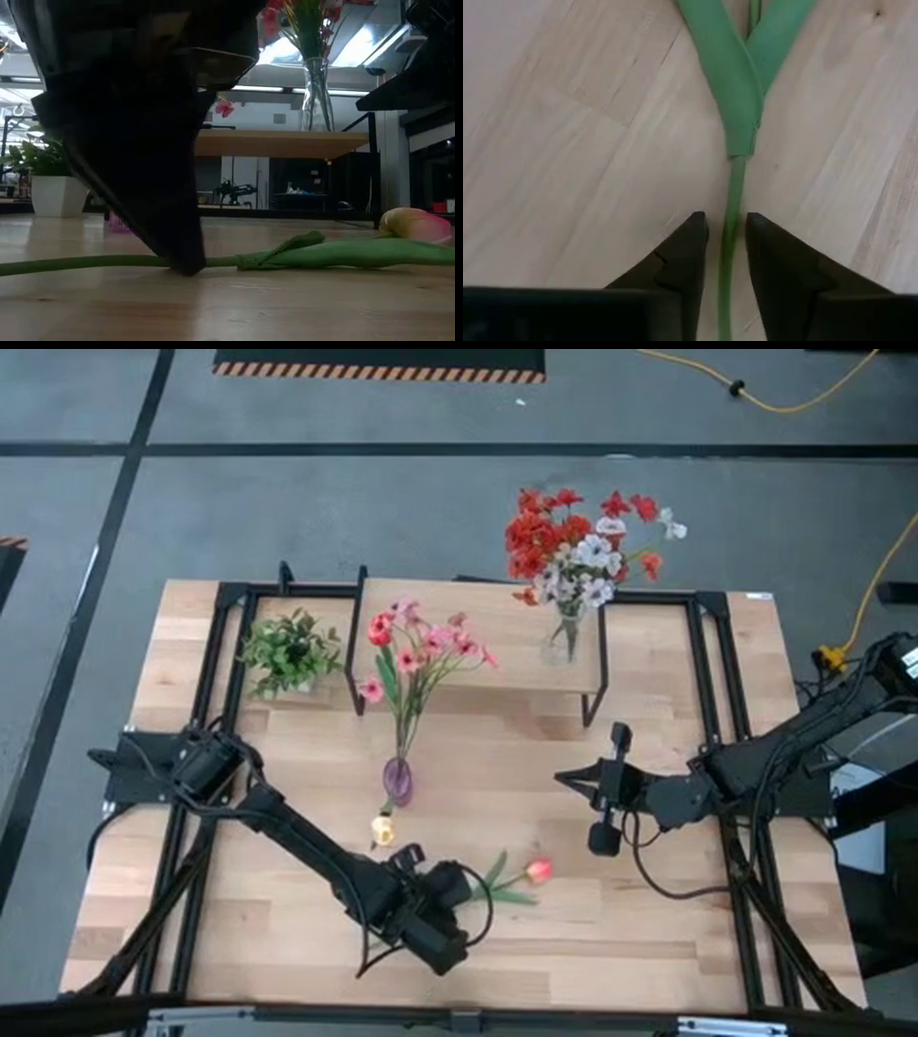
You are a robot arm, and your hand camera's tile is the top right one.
What's the spatial distance between the spot at (506,66) and the leaves located at (741,57)?
[a] 73 mm
[b] 304 mm
[c] 189 mm
[d] 118 mm
a
I want to know how far the leaves located at (741,57) is from the camera.
[a] 210 mm
[b] 96 mm
b
Compute the depth of the spot at (554,279) in camera coordinates.
[a] 93 mm
[b] 56 mm
[c] 34 mm
[d] 152 mm
a
